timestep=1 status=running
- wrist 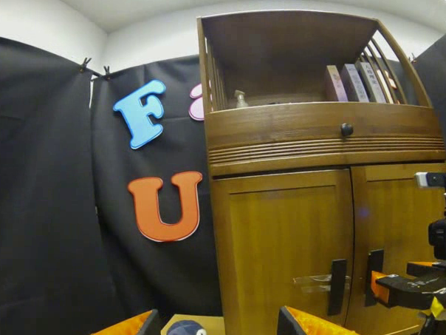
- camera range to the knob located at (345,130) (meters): 0.410
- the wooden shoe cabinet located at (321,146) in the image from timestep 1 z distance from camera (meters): 0.422
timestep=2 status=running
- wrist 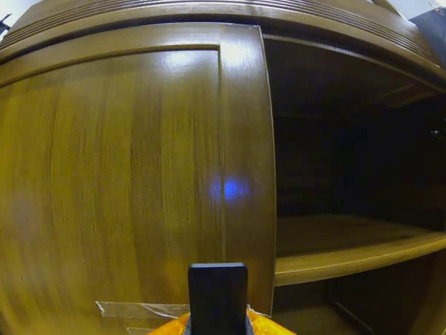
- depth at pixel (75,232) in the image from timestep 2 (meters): 0.122
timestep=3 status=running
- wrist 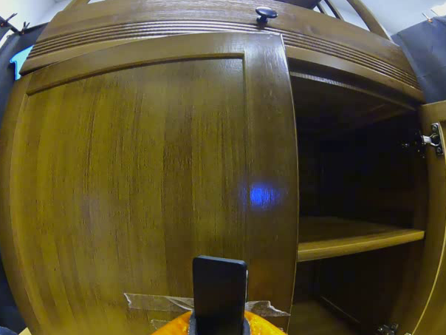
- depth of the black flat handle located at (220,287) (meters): 0.105
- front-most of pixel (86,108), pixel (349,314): pixel (86,108)
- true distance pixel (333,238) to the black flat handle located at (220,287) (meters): 0.204
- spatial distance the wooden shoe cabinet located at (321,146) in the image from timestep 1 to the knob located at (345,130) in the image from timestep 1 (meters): 0.065
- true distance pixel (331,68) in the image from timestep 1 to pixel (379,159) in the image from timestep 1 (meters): 0.432
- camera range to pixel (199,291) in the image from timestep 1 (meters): 0.840
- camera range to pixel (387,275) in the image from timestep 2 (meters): 0.296
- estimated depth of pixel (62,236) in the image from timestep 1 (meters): 0.635
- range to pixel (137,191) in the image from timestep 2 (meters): 0.130
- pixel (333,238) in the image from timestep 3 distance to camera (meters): 0.253
